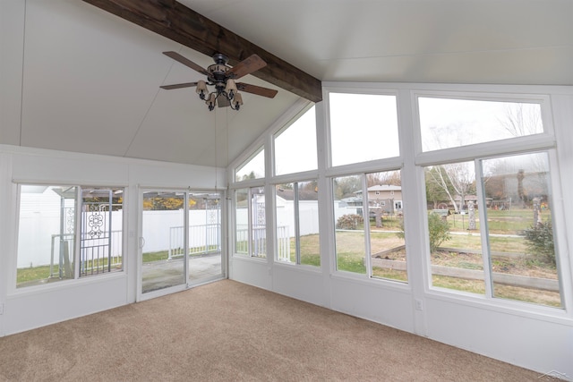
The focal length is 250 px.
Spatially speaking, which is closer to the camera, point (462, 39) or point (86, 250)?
point (462, 39)

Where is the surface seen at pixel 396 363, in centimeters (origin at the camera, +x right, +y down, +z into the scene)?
(111, 176, 257)

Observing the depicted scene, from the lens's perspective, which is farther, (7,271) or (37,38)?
(7,271)

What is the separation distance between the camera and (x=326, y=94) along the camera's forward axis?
421 centimetres

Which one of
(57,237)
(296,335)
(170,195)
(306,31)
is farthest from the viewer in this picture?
(170,195)

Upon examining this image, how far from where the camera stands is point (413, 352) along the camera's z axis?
9.07 ft

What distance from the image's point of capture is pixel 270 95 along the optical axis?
285cm

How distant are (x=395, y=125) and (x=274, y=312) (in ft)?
10.7

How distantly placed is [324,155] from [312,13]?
2.21m

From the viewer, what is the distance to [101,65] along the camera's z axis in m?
2.83

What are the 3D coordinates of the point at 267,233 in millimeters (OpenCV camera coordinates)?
(-389, 849, 5113)

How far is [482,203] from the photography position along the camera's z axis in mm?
2842

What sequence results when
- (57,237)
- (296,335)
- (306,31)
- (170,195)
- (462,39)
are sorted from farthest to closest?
(170,195) > (57,237) > (296,335) > (306,31) > (462,39)

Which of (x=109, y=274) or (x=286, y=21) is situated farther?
(x=109, y=274)

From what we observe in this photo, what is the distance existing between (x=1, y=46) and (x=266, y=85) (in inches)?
115

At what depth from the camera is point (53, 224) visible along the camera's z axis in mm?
3877

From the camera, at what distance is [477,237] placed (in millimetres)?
2885

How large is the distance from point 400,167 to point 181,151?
12.8ft

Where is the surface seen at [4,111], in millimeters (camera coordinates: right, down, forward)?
(-3378, -953, 3029)

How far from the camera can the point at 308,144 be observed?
453 cm

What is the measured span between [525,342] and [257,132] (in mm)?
4840

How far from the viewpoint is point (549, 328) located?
7.82 feet

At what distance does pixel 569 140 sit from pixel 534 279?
1.40 m
